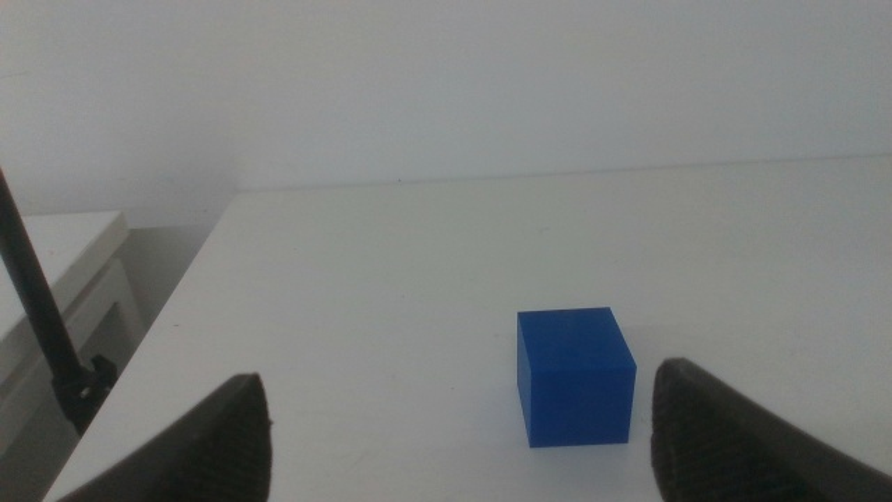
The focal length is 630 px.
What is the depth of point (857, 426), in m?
0.321
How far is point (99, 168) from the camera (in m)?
0.615
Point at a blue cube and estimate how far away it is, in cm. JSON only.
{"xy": [574, 377], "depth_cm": 29.5}
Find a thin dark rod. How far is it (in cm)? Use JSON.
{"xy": [34, 301], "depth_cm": 40.0}
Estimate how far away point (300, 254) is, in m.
0.516
